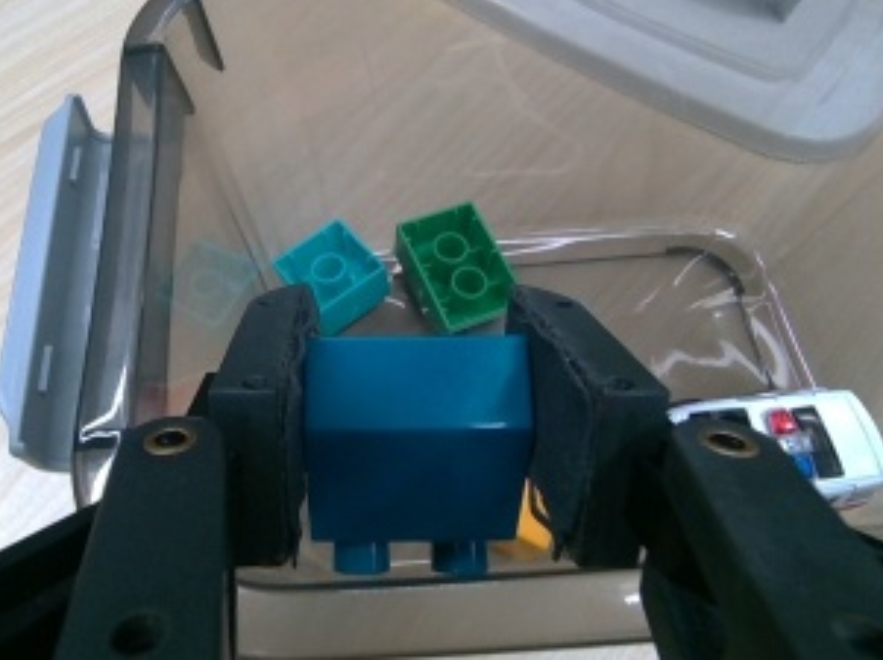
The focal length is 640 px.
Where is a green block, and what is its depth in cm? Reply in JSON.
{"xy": [453, 265], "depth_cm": 23.6}
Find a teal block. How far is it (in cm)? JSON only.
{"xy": [335, 271], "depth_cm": 24.3}
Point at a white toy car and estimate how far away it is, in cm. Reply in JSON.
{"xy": [811, 444], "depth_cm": 18.6}
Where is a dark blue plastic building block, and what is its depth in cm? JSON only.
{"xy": [418, 432], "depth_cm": 9.0}
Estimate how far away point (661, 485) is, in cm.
7.2
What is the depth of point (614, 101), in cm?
30.5
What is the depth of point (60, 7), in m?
0.356
